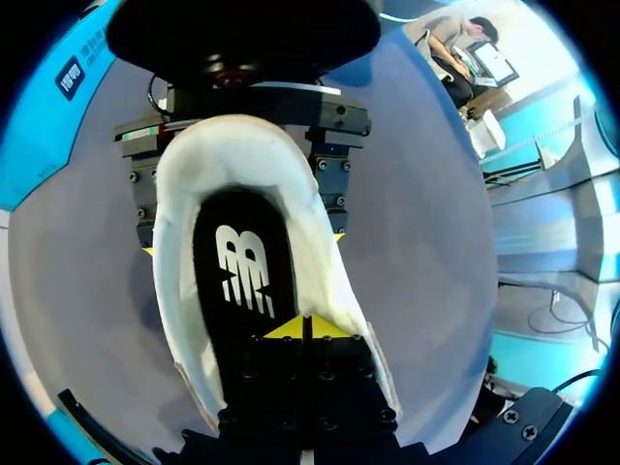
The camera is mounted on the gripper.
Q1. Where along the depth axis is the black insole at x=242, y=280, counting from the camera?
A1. around 11.3 centimetres

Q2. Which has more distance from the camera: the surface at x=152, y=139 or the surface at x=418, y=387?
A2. the surface at x=418, y=387

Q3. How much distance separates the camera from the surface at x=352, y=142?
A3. around 9.2 centimetres

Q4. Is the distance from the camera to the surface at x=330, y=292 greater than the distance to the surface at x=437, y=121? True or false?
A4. false

